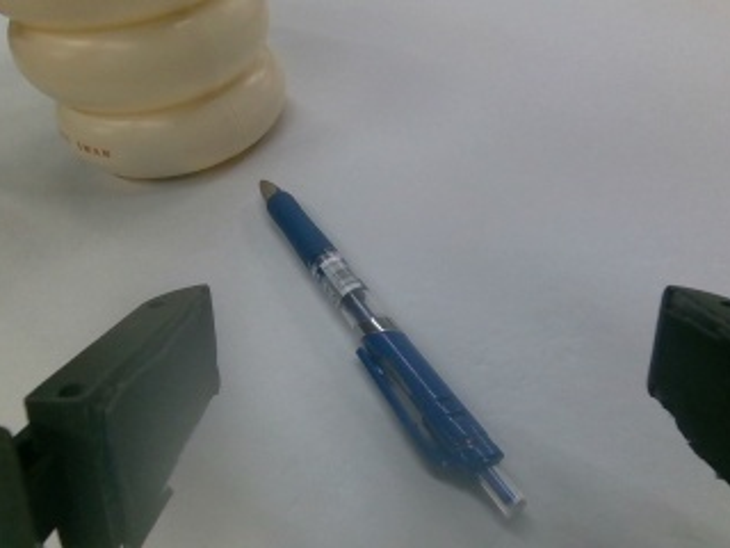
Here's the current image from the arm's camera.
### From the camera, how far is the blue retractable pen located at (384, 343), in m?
0.140 meters or so.

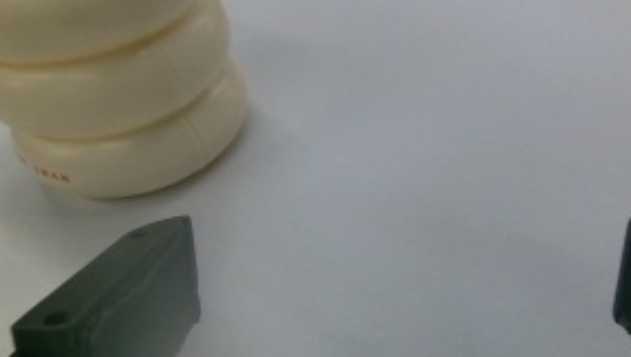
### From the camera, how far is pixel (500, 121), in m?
0.222 meters or so.

